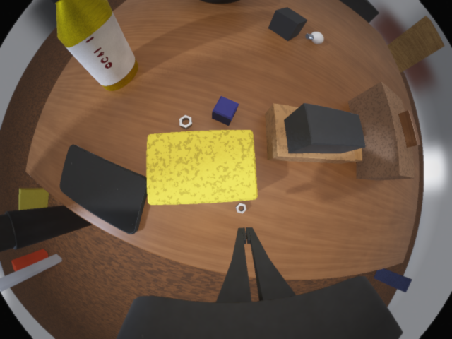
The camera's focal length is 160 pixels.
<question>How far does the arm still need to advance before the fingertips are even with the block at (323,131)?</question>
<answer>1 centimetre</answer>
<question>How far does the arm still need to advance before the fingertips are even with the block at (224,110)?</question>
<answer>6 centimetres</answer>
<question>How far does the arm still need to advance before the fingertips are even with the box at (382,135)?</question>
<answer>4 centimetres</answer>
